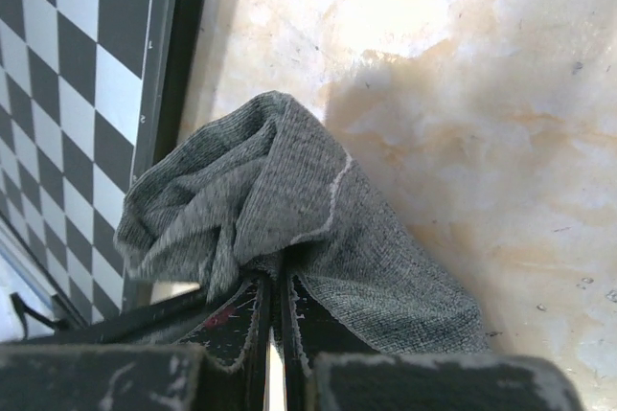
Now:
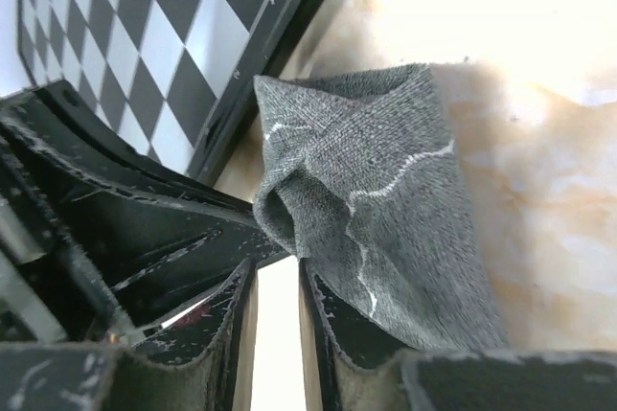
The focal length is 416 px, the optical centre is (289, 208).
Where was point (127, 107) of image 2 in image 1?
[65, 180]
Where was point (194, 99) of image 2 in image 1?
[116, 153]
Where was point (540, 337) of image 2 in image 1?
[454, 265]
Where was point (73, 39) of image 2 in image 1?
[4, 135]
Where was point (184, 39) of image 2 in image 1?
[93, 103]
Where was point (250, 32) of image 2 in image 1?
[141, 78]
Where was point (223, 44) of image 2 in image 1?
[123, 96]
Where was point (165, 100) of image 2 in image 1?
[93, 162]
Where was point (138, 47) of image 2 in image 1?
[58, 122]
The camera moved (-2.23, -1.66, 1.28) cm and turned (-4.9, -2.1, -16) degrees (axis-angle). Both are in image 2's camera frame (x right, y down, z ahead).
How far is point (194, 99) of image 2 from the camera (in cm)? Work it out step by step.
Match in image 1: (116, 153)
Lens distortion: small
With the camera's turn undone = (116, 153) rotated by (4.9, 2.1, 16) degrees = (157, 74)
Parallax in x = 157 - 194 = -37 px
Pixels from centre = 157 - 289 = -132 px
Depth = (focal length * move right - pixels from centre * move ahead) / parallax = (416 * (-2.23) - (-132) * 1.28) / (-37) = (-927.68 - (-168.96)) / (-37) = -758.72 / (-37) = 20.5 cm
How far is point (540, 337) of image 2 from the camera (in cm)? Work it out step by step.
Match in image 1: (454, 265)
Lens distortion: small
With the camera's turn undone = (454, 265) rotated by (4.9, 2.1, 16) degrees = (452, 275)
Parallax in x = 452 - 540 = -88 px
Pixels from centre = 452 - 289 = 163 px
Depth = (focal length * move right - pixels from centre * move ahead) / parallax = (416 * (-2.23) - 163 * 1.28) / (-88) = (-927.68 - 208.64) / (-88) = -1136.32 / (-88) = 12.9 cm
